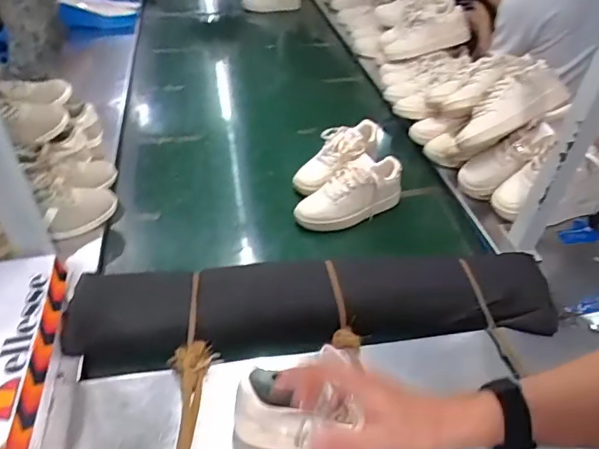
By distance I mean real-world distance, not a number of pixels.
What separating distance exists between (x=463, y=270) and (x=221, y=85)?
1.49m

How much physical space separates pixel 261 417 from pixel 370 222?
1.845 feet

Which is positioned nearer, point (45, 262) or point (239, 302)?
point (45, 262)

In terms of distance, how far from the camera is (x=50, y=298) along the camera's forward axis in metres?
0.69

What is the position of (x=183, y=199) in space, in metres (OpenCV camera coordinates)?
(-0.262, -0.056, 1.111)

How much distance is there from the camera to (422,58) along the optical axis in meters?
1.36

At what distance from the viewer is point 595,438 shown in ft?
1.29

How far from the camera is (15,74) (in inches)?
84.84

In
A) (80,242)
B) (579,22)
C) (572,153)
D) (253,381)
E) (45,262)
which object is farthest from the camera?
(579,22)

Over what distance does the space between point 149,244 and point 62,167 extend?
0.23 m

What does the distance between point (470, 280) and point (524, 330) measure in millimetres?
118

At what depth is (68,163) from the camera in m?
1.00

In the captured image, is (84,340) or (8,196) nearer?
(8,196)

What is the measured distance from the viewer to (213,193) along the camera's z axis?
44.94 inches

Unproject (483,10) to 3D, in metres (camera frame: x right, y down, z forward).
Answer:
(0.545, -0.634, 1.460)

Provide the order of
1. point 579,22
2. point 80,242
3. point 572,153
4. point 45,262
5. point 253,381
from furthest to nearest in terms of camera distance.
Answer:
point 579,22 > point 80,242 > point 572,153 > point 45,262 > point 253,381

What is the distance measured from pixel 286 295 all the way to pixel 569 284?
0.61 metres

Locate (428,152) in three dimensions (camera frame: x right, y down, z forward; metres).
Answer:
(0.309, -0.173, 1.181)

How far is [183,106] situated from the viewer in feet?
5.01

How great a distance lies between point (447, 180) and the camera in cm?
117.7

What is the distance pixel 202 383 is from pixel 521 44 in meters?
1.13

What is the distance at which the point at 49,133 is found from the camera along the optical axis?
988 mm

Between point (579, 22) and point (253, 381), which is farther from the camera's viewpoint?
point (579, 22)
